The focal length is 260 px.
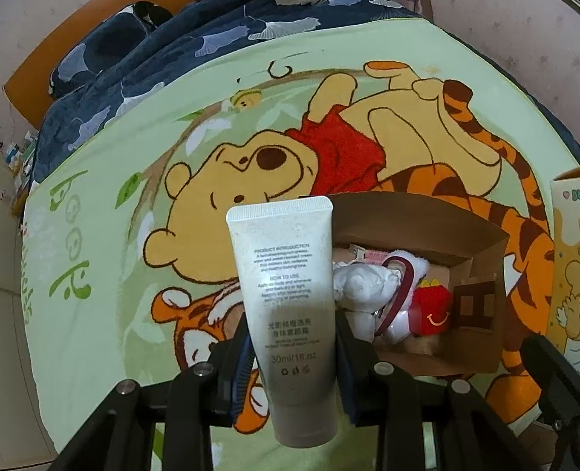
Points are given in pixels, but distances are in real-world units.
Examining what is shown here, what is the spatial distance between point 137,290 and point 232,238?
1.372 ft

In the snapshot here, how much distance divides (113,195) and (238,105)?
1.168 feet

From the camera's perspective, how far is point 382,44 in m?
0.573

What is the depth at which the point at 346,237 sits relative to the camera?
1.072 ft

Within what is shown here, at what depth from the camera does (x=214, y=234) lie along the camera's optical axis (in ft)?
1.399

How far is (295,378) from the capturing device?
0.088 metres

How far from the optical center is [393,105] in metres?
0.477

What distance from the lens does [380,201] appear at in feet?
0.783

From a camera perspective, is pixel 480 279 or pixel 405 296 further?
pixel 405 296

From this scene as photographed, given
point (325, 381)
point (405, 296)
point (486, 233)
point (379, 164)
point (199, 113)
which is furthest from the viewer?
point (199, 113)

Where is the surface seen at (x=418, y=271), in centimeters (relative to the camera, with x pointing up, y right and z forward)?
(-4.4, 16.3, 30.3)

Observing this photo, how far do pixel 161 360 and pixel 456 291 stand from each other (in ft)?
1.506

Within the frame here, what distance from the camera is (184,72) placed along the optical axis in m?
0.638

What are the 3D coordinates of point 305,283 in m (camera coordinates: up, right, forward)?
(-0.018, 0.006, 0.096)

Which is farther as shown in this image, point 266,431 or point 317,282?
point 266,431

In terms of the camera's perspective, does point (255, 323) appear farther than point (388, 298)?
No

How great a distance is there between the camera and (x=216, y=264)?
40.9 centimetres

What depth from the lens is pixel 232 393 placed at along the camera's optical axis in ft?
0.225

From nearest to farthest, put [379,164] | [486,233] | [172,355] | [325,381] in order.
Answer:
[325,381], [486,233], [172,355], [379,164]

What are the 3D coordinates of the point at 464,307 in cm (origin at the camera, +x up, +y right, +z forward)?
(-8.2, 20.7, 25.1)

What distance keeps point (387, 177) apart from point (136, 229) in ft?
1.576

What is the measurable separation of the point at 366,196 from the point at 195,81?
24.37 inches

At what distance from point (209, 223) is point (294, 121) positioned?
10.04 inches
